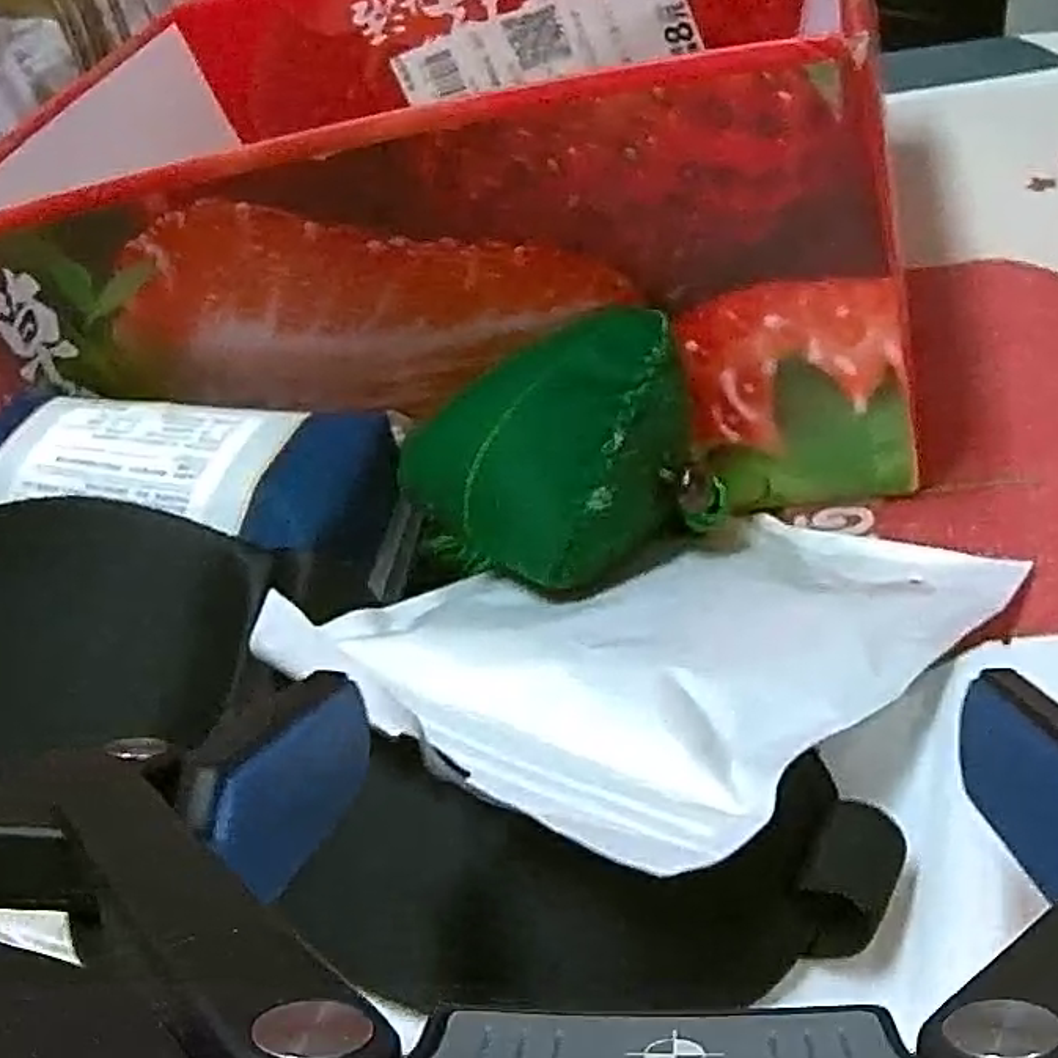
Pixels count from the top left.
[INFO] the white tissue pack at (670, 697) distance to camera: 7.9 in
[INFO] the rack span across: Not found
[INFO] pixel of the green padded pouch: (560, 461)
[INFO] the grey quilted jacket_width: Not found
